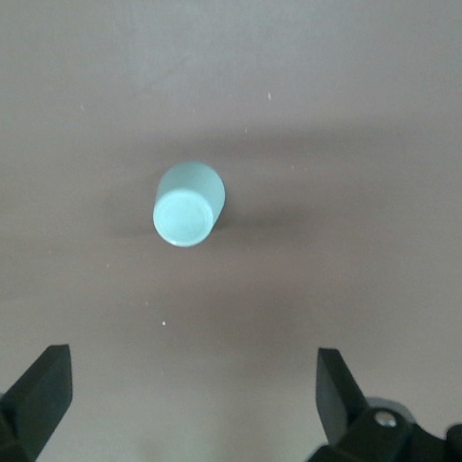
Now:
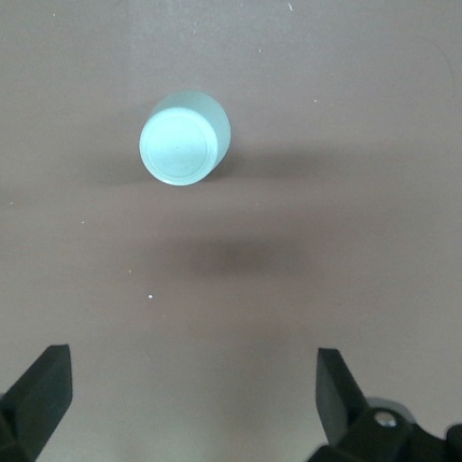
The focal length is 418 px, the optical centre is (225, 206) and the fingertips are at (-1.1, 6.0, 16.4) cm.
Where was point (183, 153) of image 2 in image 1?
[186, 223]
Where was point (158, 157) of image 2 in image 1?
[167, 225]
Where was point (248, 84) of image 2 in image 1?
[237, 155]
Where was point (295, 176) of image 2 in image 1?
[280, 226]
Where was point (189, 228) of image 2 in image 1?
[193, 270]
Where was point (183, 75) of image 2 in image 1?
[185, 150]
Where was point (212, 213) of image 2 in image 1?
[212, 258]
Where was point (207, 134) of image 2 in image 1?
[204, 208]
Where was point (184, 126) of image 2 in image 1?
[186, 203]
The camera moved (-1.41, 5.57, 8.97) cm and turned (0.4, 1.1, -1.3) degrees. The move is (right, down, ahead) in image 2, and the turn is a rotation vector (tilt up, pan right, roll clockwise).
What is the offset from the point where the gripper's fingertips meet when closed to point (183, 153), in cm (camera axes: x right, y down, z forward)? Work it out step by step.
In image 1: (186, 223)
Lens distortion: small
With the camera's turn undone = (186, 223) rotated by (-0.4, -1.1, 1.3) degrees = (177, 225)
Parallax in y = 225 - 153 = 72 px
Pixels from centre = 225 - 206 = 19 px
Depth = (focal length * move down - pixels from centre * move ahead) / parallax = (418 * 5.57 - 19 * 8.97) / 72 = (2328.26 - 170.43) / 72 = 2157.83 / 72 = 30.0 cm
Right of the camera = (x - centre x) * depth / focal length = (183 - 225) * 30.0 / 418 = -3.0 cm
Down from the camera = (y - centre y) * depth / focal length = (153 - 206) * 30.0 / 418 = -3.8 cm
Offset = (right, down, depth) - fingertips = (-3.0, -3.8, 30.0) - (-1.1, 6.0, 16.4) = (-1.9, -9.8, 13.6) cm
Between the fingers? no
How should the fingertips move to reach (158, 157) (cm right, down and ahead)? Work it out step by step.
In image 1: (167, 225)
Lens distortion: small
With the camera's turn undone = (167, 225) rotated by (-0.4, -1.1, 1.3) degrees = (158, 227)
Parallax in y = 227 - 157 = 70 px
Pixels from centre = 227 - 206 = 21 px
Depth = (focal length * move down - pixels from centre * move ahead) / parallax = (418 * 5.57 - 21 * 8.97) / 70 = (2328.26 - 188.37) / 70 = 2139.89 / 70 = 30.6 cm
Right of the camera = (x - centre x) * depth / focal length = (158 - 225) * 30.6 / 418 = -4.9 cm
Down from the camera = (y - centre y) * depth / focal length = (157 - 206) * 30.6 / 418 = -3.6 cm
Offset = (right, down, depth) - fingertips = (-4.9, -3.6, 30.6) - (-1.1, 6.0, 16.4) = (-3.8, -9.6, 14.2) cm
Between the fingers? no
